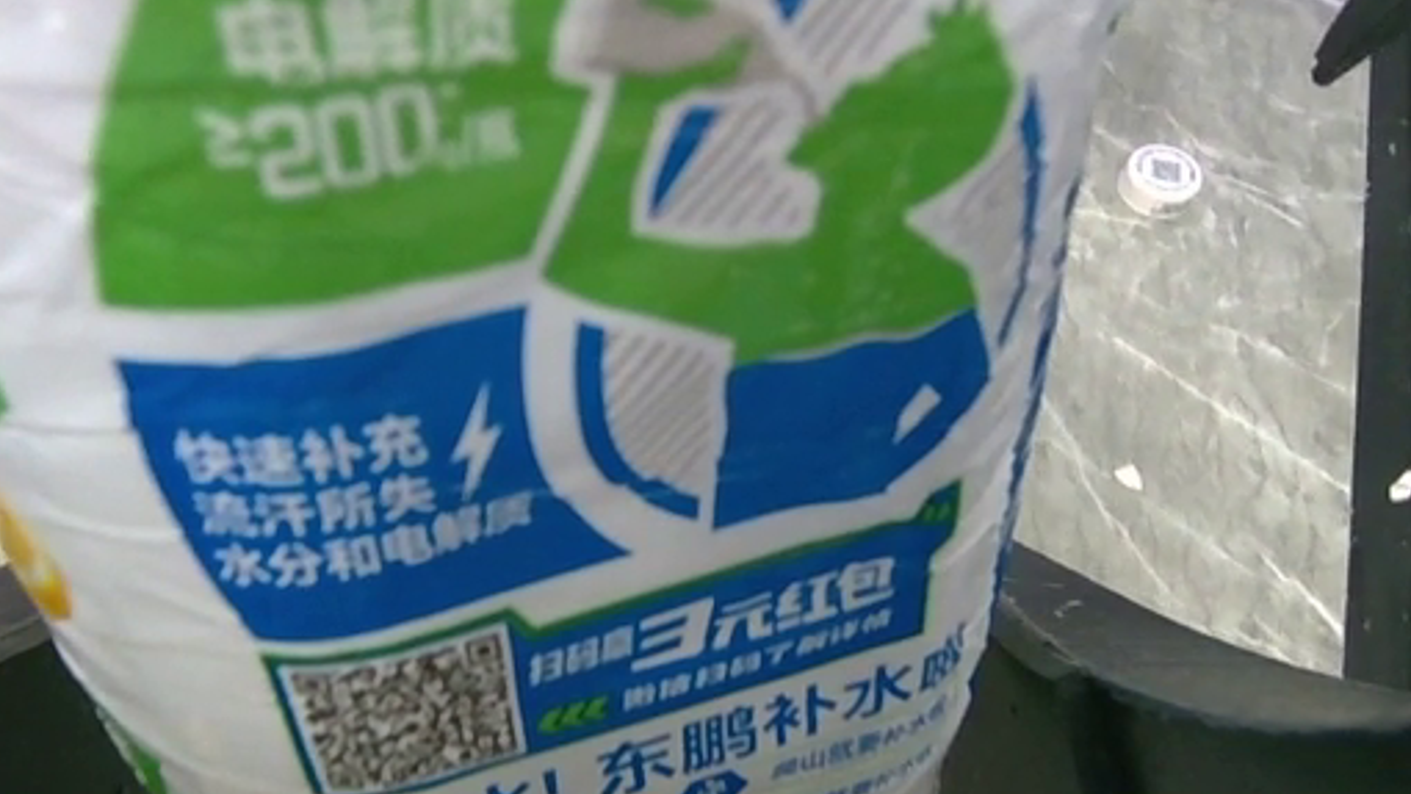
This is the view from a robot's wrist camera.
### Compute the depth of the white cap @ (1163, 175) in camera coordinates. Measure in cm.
The white cap @ (1163, 175) sits about 43.9 cm away.

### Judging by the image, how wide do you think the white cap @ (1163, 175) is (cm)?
My estimate is 2.9 cm.

